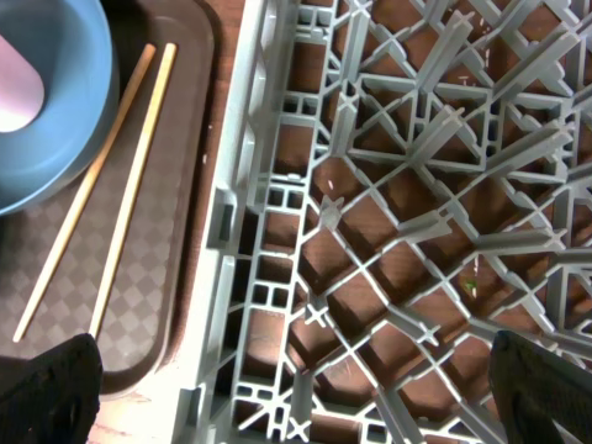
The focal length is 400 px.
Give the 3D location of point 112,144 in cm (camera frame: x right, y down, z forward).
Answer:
(-13.9, -5.9, 30.0)

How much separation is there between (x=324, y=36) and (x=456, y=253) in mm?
182

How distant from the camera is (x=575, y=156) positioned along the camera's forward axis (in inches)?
10.77

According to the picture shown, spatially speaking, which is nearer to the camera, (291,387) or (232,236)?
(232,236)

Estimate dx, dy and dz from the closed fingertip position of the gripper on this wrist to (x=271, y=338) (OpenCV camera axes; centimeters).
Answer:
(-1.4, 4.7, 18.5)

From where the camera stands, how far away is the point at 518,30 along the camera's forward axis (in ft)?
0.972

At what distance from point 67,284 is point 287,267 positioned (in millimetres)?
163

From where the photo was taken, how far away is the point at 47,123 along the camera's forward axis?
301 mm

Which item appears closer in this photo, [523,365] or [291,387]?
[523,365]

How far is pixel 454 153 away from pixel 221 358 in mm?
207

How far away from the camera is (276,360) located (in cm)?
27.9

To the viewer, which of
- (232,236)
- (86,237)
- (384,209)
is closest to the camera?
(232,236)

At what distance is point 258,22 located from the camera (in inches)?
7.99

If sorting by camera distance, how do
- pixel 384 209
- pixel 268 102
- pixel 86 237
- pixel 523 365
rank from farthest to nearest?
pixel 86 237 → pixel 384 209 → pixel 268 102 → pixel 523 365

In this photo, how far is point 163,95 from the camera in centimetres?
30.2

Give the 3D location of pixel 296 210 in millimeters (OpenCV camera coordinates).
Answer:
(0, -8, 274)

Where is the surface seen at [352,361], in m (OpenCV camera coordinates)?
(0.039, 0.096, 0.277)

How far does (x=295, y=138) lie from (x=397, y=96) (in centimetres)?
7.9

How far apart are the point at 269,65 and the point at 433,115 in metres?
0.123

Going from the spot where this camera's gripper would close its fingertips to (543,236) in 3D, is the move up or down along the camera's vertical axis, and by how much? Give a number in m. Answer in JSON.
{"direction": "up", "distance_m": 0.027}

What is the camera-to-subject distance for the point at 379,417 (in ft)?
0.848

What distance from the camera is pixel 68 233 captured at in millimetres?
292

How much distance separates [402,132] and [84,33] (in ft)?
0.827

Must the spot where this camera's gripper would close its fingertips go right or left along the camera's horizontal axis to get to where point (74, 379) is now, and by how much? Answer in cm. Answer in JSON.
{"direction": "left", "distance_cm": 4.6}

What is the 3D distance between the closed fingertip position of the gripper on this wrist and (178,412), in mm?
116

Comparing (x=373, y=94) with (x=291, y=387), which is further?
(x=373, y=94)

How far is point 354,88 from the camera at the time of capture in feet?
0.935
